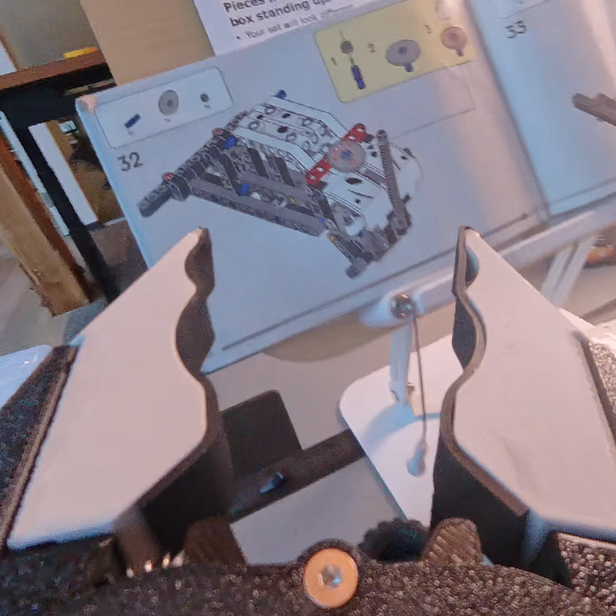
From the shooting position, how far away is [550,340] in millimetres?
89

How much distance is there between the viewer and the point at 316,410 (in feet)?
1.343

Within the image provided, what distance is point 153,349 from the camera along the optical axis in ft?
0.304

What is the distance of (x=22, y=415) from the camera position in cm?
8.1

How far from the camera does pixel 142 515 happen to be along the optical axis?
0.217 feet

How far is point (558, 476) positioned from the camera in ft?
0.217

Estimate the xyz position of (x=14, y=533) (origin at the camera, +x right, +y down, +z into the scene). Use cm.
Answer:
(-3.7, 2.8, 6.5)

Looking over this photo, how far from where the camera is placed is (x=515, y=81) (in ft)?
0.742

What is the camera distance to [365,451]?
35.4 centimetres

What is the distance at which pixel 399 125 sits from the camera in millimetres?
212

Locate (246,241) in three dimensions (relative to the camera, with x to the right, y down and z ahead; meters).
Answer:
(-0.026, -0.030, 0.210)

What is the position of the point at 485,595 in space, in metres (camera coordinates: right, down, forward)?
(0.020, 0.031, 0.051)
